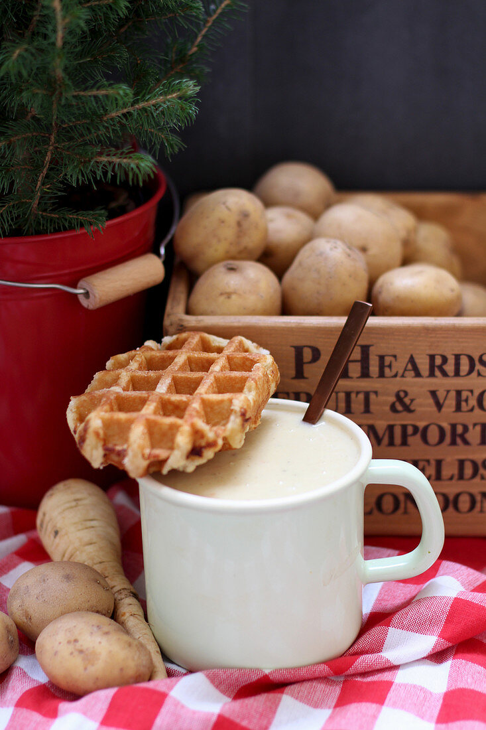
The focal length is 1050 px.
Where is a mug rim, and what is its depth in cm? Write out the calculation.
Location: (270, 501)
Opposite edges: (158, 498), (370, 448)
Size in the image = √((370 − 158)² + (498 − 448)²) = 218 px
True size ≈ 9.3 cm
Distance = focal length × true size ÷ size in the image = 1050 × 9.3 ÷ 218 = 44.8 cm
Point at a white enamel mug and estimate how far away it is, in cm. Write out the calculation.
Location: (272, 565)
Opposite edges: (147, 608), (439, 506)
Size in the image = √((439 − 147)² + (608 − 506)²) = 309 px
True size ≈ 13.6 cm
Distance = focal length × true size ÷ size in the image = 1050 × 13.6 ÷ 309 = 46.2 cm
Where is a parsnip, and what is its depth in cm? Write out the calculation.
Location: (95, 547)
Opposite edges: (56, 484), (166, 674)
Size in the image = √((166 − 56)² + (674 − 484)²) = 220 px
True size ≈ 11.6 cm
Distance = focal length × true size ÷ size in the image = 1050 × 11.6 ÷ 220 = 55.4 cm
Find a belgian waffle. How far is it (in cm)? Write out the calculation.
Location: (172, 402)
Opposite edges: (74, 436), (277, 369)
Size in the image = √((277 − 74)² + (436 − 369)²) = 214 px
True size ≈ 9.8 cm
Distance = focal length × true size ÷ size in the image = 1050 × 9.8 ÷ 214 = 48.1 cm
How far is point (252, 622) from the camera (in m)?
0.46
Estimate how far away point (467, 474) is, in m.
0.58
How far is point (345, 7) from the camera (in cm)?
71.6
